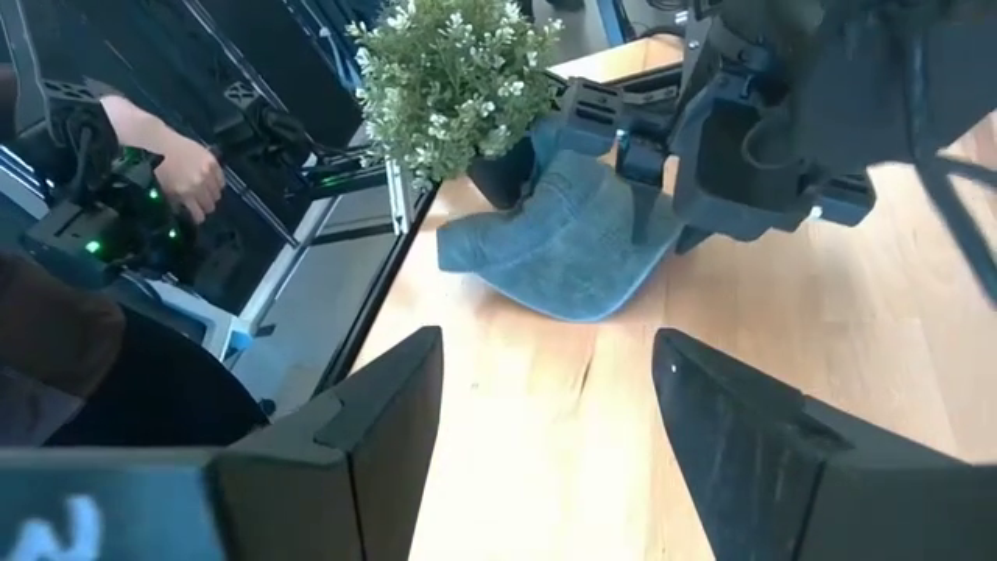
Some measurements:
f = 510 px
Input: find the forward offset of the grey cap from the fingertips along the tool axis
Report lengths in cm. Reply in plain English.
Output: Along where the gripper points, the separation between its tips and the grey cap is 26.2 cm.
Input: I need to center on the grey cap. Shift left or right? Reply in plain English.
Output: To bring the tool in line with the grey cap, nudge it right.
